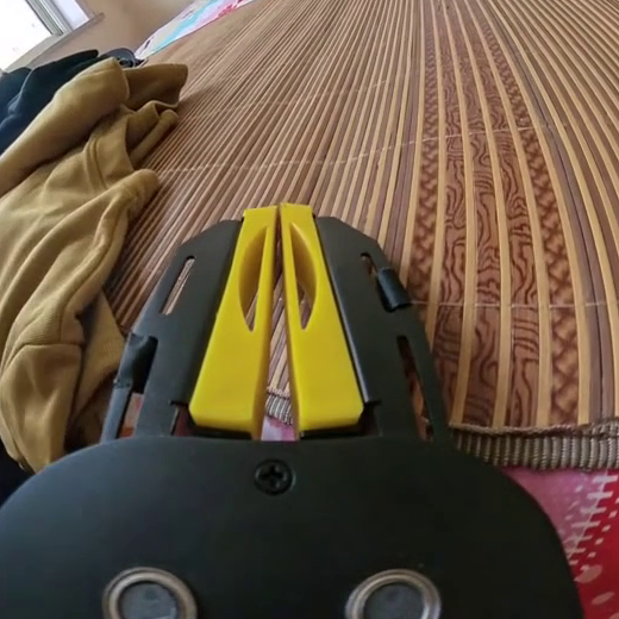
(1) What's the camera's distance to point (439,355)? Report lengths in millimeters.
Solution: 132
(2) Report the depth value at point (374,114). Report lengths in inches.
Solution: 9
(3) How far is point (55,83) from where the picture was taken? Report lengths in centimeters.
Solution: 43
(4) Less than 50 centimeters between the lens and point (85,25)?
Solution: no
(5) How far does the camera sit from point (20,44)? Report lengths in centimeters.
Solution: 101
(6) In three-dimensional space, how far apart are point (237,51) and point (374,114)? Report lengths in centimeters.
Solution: 40
